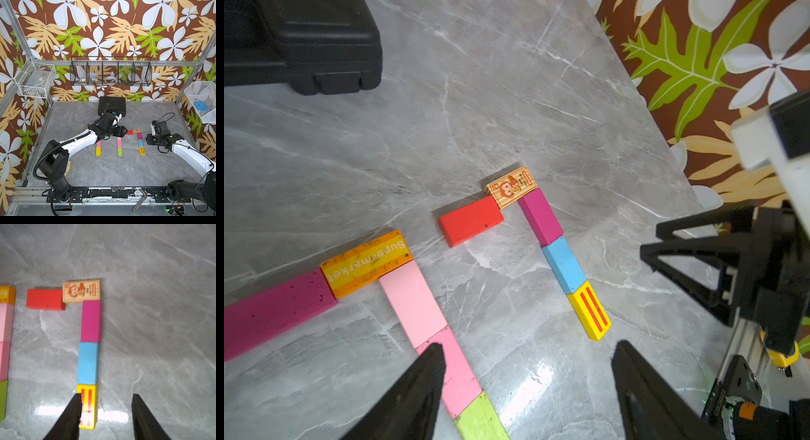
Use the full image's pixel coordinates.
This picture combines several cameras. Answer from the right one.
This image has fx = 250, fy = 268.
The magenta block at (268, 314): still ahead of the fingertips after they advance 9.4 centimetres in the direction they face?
Nope
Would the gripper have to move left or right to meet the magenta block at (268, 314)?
left
